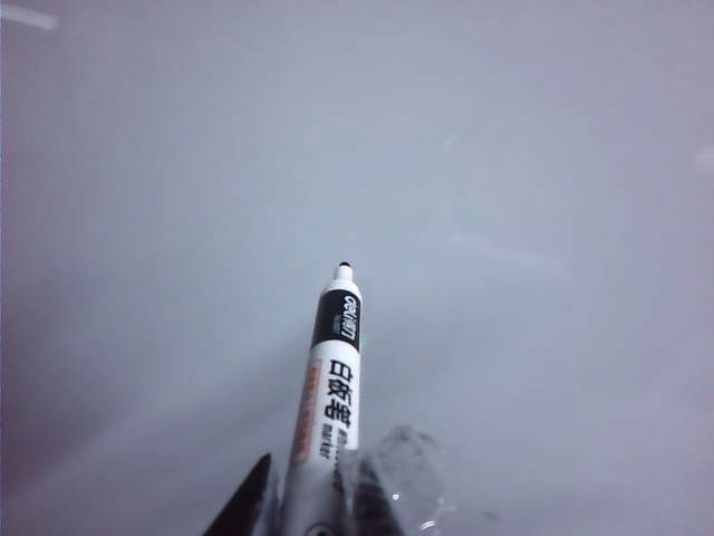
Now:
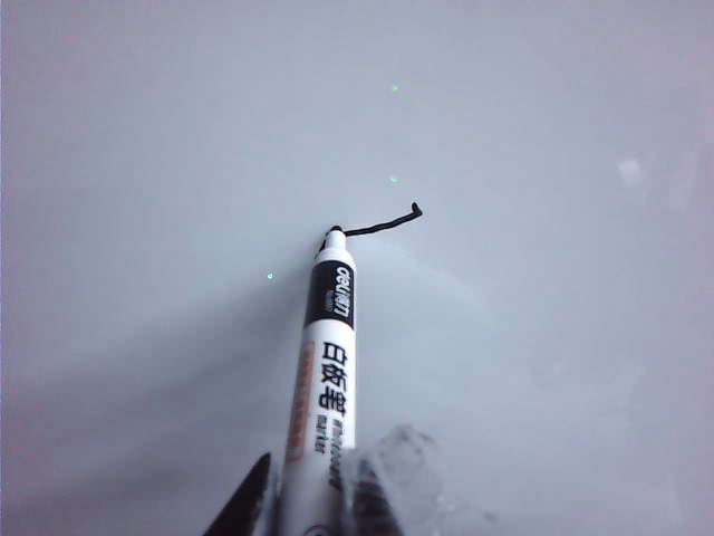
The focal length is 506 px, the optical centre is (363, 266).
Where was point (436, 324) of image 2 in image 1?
[500, 468]
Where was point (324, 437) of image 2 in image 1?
moved
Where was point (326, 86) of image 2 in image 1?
[388, 293]
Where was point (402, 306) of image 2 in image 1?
[470, 455]
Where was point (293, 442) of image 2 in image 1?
on the gripper
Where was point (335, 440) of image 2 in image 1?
moved
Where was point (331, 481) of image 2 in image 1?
on the gripper
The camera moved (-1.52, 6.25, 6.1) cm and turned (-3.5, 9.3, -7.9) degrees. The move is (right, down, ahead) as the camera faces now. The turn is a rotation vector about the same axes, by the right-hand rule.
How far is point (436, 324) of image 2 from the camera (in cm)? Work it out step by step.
Match in image 1: (500, 468)
Lens distortion: small
Without the rotation = (500, 468) rotated by (3.5, -9.3, 7.9) degrees = (388, 439)
Shift in y = 439 - 324 = 115 px
Pixels from centre = 439 - 266 = 173 px
Depth = (focal length × move down - pixels from centre × move ahead) / shift = (506 × 6.25 - 173 × 6.1) / 115 = (3162.5 - 1055.3) / 115 = 2107.2 / 115 = 18.3 cm
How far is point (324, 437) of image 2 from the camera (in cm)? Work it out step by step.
Match in image 1: it moved, so can't triangulate
Depth by eye ≈ 8.8 cm
